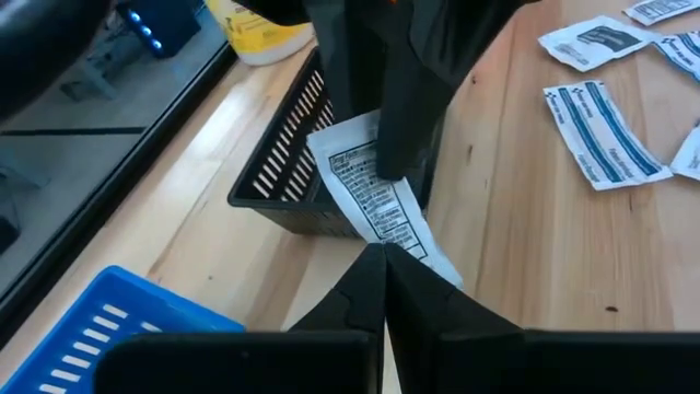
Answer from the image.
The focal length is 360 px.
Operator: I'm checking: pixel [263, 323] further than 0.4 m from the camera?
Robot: nope
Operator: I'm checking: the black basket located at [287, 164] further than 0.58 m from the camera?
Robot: nope
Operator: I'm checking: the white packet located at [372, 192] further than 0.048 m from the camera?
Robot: yep
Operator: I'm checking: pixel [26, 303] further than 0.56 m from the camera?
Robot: nope
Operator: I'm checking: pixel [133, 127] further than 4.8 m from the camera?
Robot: nope
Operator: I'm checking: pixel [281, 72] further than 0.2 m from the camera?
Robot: yep
